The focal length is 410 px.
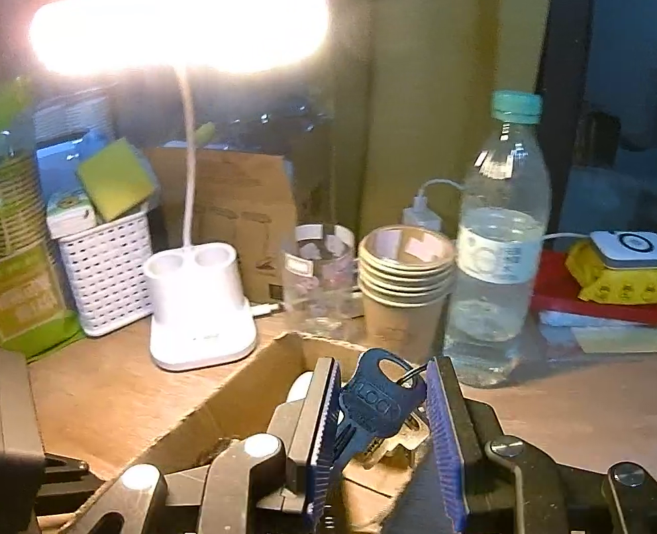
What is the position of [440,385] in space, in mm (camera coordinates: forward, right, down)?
(102, 29, 32)

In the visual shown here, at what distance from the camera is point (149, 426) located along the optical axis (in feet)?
0.950

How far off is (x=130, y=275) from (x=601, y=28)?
0.632m

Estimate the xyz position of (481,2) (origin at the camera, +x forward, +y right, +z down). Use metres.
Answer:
(0.324, 0.143, -0.265)

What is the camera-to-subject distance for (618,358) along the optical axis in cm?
32.4

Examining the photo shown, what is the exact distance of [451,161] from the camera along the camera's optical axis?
0.419 metres

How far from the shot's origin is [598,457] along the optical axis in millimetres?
238

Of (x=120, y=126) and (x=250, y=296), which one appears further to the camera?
(x=120, y=126)

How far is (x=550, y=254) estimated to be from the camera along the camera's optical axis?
16.91 inches

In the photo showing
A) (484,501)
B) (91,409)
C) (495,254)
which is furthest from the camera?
(91,409)

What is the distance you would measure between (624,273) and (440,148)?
0.774 feet

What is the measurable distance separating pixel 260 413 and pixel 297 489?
0.681 feet

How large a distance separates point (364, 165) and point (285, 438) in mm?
413

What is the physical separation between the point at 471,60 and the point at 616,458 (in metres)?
0.394

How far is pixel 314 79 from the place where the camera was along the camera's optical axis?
0.405 meters

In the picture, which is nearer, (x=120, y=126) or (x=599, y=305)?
(x=599, y=305)

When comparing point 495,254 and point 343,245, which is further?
point 343,245

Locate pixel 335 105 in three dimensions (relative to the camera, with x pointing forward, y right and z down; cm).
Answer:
(42.3, 0.4, -17.6)

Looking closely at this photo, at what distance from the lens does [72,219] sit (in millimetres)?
312

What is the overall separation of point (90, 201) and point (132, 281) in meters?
0.092

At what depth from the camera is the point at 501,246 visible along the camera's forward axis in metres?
0.252

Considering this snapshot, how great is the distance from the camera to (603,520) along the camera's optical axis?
0.054m

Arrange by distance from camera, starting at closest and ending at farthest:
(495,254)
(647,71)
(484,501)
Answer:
(484,501), (495,254), (647,71)
